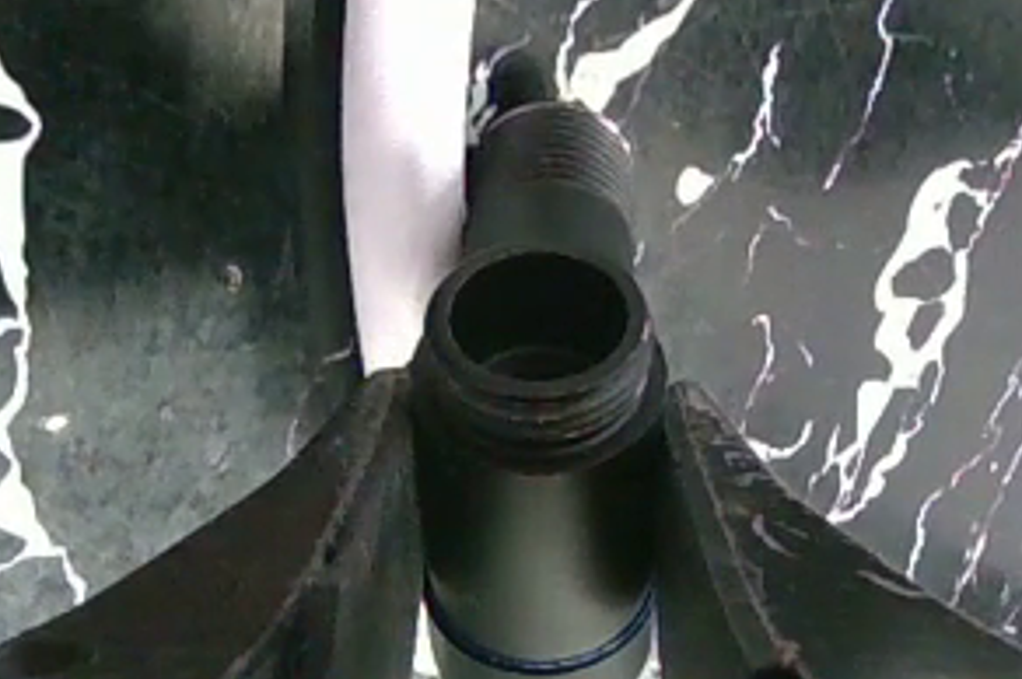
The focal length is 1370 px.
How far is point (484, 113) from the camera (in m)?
0.172
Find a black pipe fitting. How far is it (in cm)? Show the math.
Position in the image: (582, 456)
Edge pixels: (418, 441), (659, 441)
Apparent size = 659 - 418 = 241 px
Real size ~ 2.2 cm
Distance from the camera = focal length * real size / apparent size = 1370 * 2.2 / 241 = 12.5 cm
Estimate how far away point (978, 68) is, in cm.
22.3
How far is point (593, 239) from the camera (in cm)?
14.8
